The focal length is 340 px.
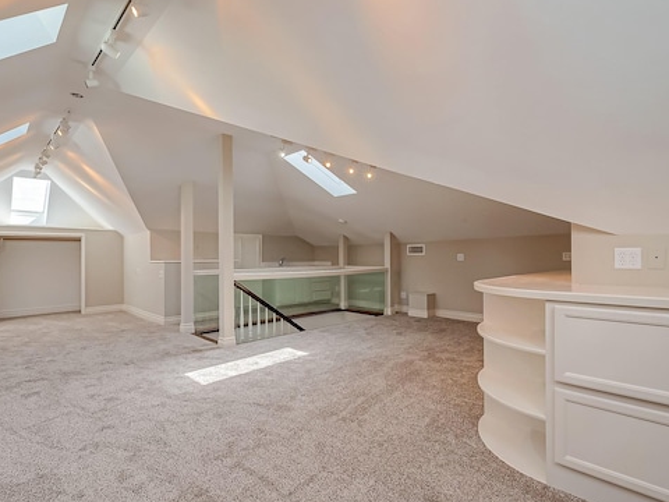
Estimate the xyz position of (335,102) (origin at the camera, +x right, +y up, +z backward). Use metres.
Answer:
(0.01, 0.93, -2.19)

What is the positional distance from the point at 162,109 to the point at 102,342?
3.64 meters

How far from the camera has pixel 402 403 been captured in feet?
9.39

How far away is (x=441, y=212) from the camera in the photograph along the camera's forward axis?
599 centimetres

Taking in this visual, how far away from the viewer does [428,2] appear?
1.37 m

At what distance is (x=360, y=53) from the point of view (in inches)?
69.2

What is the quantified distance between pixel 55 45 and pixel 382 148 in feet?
8.25

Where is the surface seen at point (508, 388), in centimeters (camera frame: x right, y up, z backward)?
(116, -91, -222)

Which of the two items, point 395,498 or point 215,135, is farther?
point 215,135

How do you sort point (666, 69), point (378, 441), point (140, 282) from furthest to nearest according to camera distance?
point (140, 282) > point (378, 441) > point (666, 69)

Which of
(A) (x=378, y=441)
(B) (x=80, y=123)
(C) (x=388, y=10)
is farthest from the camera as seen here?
(B) (x=80, y=123)

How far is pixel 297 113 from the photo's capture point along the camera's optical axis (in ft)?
8.14

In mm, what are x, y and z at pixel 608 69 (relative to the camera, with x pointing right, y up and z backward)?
(1042, 688, -1270)

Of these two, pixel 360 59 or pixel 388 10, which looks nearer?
pixel 388 10

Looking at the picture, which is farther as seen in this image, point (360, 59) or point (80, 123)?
point (80, 123)

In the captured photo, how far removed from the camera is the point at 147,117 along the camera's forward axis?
13.9 feet

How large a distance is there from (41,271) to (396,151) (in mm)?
9177

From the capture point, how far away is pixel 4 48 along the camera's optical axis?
7.86 ft

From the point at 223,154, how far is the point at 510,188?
3.99 m

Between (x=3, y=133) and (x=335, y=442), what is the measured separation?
4.81 metres

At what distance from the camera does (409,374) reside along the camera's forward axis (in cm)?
357

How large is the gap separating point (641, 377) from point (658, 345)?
0.17 m

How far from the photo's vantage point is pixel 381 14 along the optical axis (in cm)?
152
